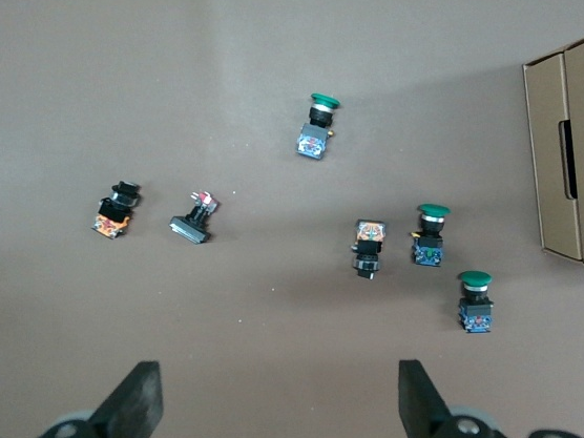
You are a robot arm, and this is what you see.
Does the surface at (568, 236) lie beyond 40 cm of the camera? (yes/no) yes
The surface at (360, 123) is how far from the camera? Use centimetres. 53.6 cm
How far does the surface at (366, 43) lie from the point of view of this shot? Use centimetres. 52.2 cm
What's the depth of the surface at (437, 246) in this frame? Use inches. 20.7 in
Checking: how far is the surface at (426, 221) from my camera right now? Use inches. 20.6 in
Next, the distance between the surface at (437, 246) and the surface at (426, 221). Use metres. 0.036 m
